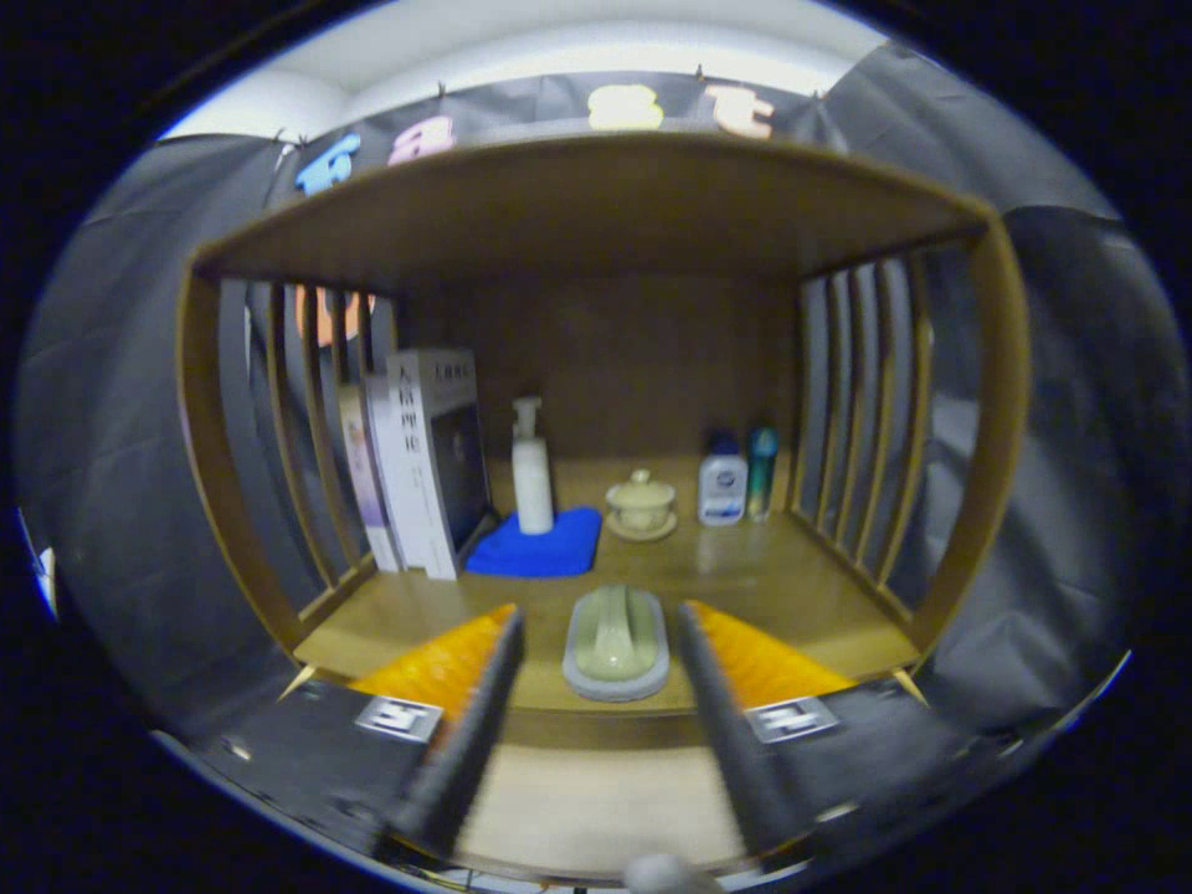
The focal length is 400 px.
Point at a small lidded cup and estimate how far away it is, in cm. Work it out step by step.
Location: (641, 503)
Opposite edges: (615, 485), (667, 521)
Span in pixels = sqrt((667 - 615)**2 + (521 - 485)**2) = 63 px
Actual span ~ 7.8 cm
Depth = focal length * actual span / span in pixels = 400 * 7.8 / 63 = 49.5 cm
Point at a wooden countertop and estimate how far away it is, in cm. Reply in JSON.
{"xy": [785, 596], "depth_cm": 33.6}
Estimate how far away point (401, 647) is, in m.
0.266
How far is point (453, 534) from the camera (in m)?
0.397
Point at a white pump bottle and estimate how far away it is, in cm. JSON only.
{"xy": [532, 466], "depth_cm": 48.1}
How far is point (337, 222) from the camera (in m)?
0.176
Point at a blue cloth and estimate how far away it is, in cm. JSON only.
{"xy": [539, 546], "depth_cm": 43.3}
